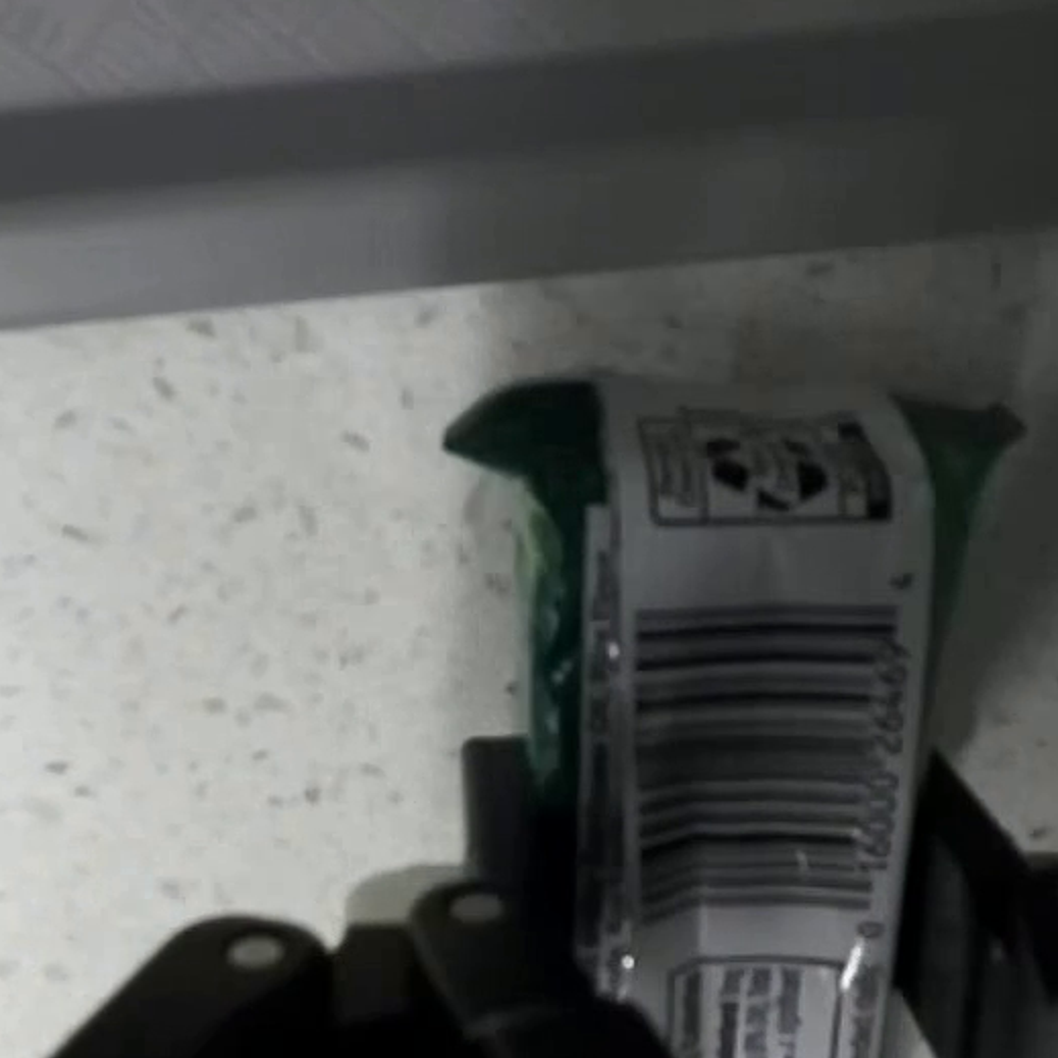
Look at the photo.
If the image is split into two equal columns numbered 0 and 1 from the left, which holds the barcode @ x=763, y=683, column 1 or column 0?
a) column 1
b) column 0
a
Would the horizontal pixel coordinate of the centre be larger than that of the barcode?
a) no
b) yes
a
